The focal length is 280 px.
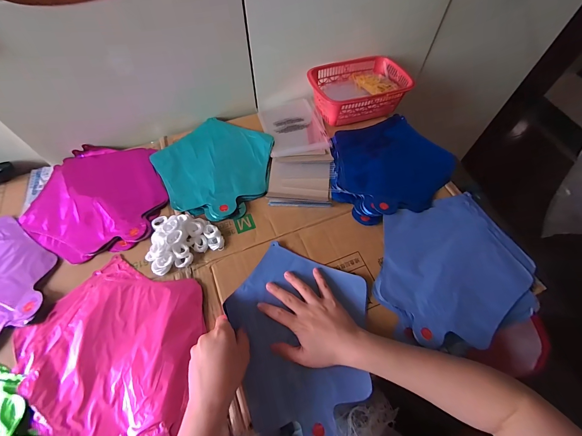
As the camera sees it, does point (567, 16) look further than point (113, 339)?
Yes

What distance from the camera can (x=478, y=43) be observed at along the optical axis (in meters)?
0.992

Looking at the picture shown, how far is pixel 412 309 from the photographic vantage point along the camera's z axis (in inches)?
16.50

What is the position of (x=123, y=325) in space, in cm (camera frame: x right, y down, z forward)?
(-24.7, 15.8, 40.6)

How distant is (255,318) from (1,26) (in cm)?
56.2

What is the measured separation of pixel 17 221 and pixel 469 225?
0.814 m

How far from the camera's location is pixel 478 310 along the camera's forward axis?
0.422 meters

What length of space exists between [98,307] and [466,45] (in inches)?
54.00

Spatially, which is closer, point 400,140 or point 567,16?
point 400,140

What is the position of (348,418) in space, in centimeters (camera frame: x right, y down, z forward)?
(9.7, 34.1, 46.8)

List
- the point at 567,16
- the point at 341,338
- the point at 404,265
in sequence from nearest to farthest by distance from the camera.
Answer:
the point at 341,338 → the point at 404,265 → the point at 567,16

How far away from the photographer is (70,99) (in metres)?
0.506

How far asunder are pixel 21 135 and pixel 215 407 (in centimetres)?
58.8

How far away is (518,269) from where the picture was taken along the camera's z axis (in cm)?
45.8

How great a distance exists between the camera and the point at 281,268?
1.477 ft

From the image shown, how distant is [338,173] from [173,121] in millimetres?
392

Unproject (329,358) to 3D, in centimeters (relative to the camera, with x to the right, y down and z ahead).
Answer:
(5.1, 18.6, 36.5)

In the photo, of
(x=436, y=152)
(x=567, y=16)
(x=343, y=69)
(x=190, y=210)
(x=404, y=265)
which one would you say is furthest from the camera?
(x=567, y=16)

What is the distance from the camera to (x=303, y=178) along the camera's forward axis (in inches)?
21.60

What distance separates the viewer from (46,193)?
0.537m

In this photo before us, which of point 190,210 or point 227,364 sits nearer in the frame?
point 227,364

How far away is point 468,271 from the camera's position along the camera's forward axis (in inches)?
17.70

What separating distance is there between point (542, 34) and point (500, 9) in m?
0.152
